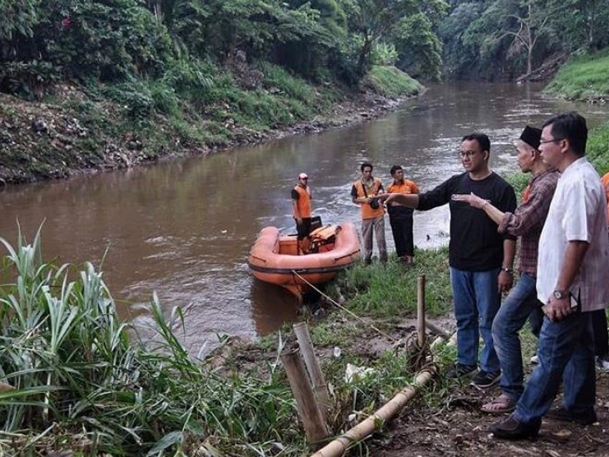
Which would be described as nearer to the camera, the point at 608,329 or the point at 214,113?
the point at 608,329

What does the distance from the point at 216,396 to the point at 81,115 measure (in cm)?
1601

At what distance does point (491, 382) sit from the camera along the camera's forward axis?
4050 mm

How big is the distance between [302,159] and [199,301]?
11.5m

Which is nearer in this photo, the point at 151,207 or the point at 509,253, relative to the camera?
the point at 509,253

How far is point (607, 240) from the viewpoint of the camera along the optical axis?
10.2 ft

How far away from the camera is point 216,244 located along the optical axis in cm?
1106

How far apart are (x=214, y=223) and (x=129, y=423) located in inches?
369

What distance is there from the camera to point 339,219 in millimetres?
12654

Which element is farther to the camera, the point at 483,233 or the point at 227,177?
the point at 227,177

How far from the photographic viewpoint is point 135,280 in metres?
9.27

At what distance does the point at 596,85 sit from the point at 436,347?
30382 mm

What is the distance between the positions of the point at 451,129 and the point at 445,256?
1703cm

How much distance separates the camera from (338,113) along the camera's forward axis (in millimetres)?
29211

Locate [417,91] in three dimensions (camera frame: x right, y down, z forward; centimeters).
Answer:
(736, -894, 4243)

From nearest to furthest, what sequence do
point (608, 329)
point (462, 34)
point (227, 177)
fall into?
point (608, 329) < point (227, 177) < point (462, 34)

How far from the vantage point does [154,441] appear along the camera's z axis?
3.07m

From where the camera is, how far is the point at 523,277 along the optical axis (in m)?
3.54

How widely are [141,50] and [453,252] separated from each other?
1909cm

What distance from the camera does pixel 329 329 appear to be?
6625 millimetres

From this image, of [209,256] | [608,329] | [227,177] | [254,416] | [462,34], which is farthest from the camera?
[462,34]

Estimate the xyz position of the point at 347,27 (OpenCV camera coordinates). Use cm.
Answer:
(223, -1049, 3396)

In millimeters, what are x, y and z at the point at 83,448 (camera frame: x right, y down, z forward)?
(-941, 936, 2791)
